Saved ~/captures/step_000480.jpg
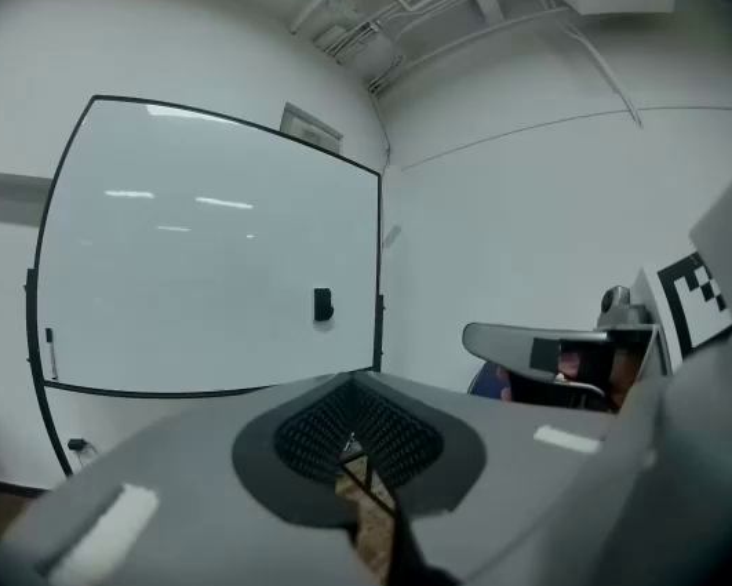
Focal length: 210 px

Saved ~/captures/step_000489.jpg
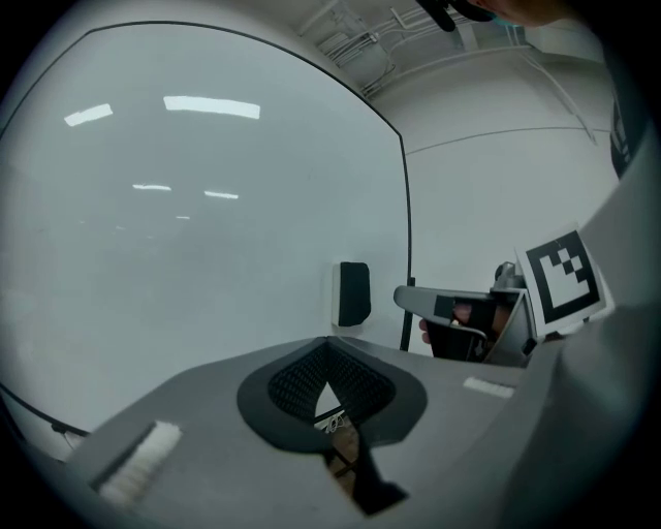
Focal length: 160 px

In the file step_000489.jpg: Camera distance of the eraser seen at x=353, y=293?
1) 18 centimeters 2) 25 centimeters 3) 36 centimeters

2)

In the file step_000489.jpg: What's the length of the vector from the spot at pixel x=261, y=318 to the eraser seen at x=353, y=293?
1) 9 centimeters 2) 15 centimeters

2)

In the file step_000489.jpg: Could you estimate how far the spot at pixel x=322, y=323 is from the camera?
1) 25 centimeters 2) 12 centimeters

1)

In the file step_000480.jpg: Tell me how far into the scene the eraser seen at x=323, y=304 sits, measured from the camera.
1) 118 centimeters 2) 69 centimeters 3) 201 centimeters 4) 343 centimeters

2)

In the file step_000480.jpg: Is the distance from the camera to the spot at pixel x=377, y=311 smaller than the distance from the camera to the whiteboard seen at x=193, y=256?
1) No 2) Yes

1)

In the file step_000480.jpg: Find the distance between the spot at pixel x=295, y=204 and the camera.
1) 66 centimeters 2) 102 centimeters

1)

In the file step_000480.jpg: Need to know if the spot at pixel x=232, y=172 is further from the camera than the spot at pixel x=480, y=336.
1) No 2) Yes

2)

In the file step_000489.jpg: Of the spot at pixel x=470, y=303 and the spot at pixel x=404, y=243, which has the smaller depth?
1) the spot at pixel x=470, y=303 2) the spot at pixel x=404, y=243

1)

